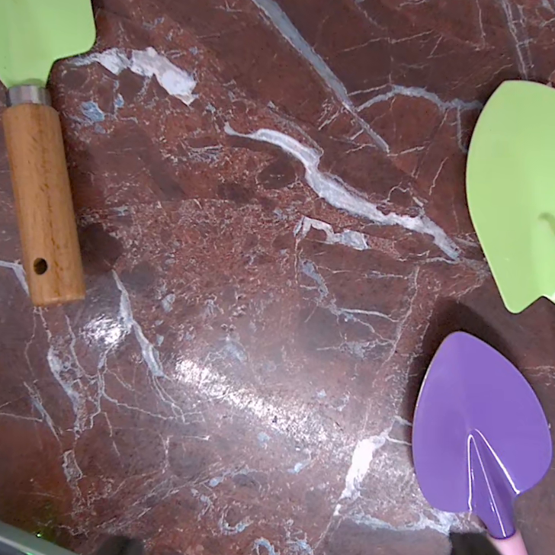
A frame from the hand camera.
<question>How long do you think the wooden handle @ (30,123) is? (in millimeters)</question>
<answer>80 mm.</answer>
<question>Along the viewing direction, how far away is the purple shovel @ (482,431)? (in millimeters)</question>
<answer>262 mm.</answer>
